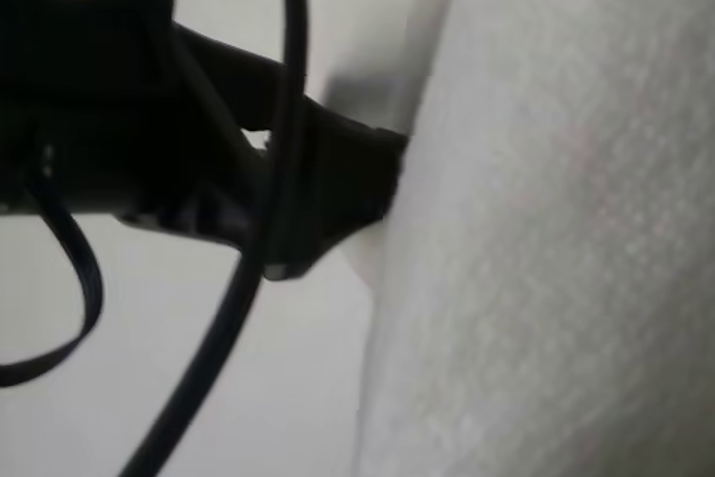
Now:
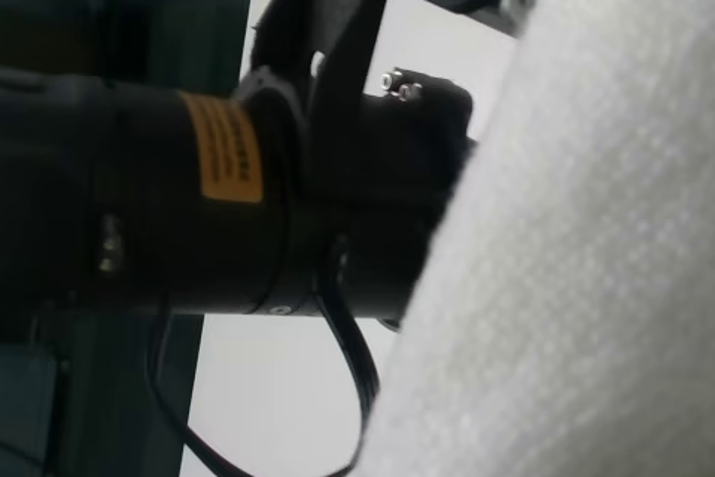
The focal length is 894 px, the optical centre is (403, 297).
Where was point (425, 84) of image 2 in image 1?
out of view
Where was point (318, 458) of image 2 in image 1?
[112, 381]
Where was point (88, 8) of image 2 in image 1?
out of view
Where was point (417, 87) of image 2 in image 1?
out of view
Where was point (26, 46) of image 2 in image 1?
out of view
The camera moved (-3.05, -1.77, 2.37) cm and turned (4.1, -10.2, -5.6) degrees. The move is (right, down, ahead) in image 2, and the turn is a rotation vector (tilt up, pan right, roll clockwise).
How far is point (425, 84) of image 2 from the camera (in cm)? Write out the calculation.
In image 1: out of view, so can't triangulate
Depth ≈ 26.3 cm
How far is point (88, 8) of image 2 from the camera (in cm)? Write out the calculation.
In image 1: out of view, so can't triangulate
Depth ≈ 244.0 cm
